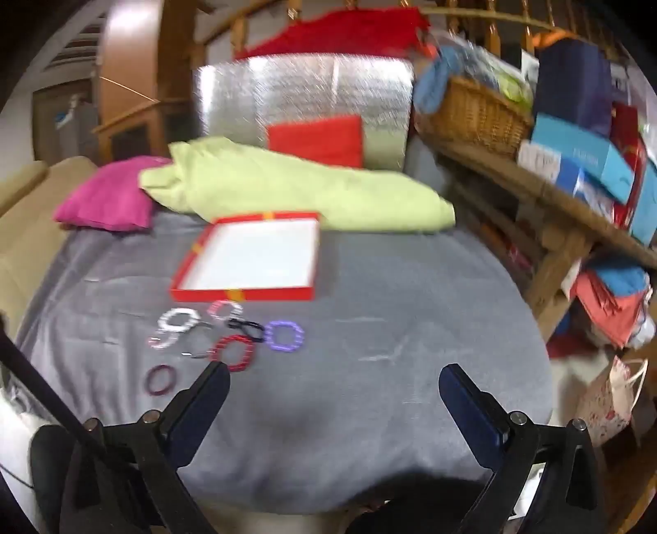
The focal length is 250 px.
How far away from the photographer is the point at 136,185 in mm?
541

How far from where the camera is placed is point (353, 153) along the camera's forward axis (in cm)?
94.0

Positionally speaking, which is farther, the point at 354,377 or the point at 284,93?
the point at 284,93

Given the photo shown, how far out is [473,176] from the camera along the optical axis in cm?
97.4

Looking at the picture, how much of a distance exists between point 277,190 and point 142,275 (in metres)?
0.377

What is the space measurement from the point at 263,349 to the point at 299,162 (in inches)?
20.16

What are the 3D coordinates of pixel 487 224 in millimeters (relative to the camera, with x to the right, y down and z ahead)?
(742, -315, 1017)

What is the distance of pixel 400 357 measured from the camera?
33.1 centimetres

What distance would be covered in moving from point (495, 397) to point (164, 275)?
64.5cm

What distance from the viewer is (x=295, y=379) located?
0.303 metres

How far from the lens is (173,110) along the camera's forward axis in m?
0.749

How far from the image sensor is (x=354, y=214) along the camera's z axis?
22.30 inches

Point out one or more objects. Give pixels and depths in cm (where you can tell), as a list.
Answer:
- maroon ring [161, 380]
- open red box [242, 294]: 39.3 cm
- wooden shelf [534, 181]: 36.0 cm
- wicker basket [472, 111]: 52.8 cm

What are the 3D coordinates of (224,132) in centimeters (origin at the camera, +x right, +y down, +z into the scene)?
(-50.8, -74.0, 93.6)

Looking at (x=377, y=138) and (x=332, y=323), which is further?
(x=377, y=138)

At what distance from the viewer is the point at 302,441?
250mm

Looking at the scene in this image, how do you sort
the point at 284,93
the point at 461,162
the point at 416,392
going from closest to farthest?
1. the point at 416,392
2. the point at 461,162
3. the point at 284,93

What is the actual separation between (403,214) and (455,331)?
1.026 feet
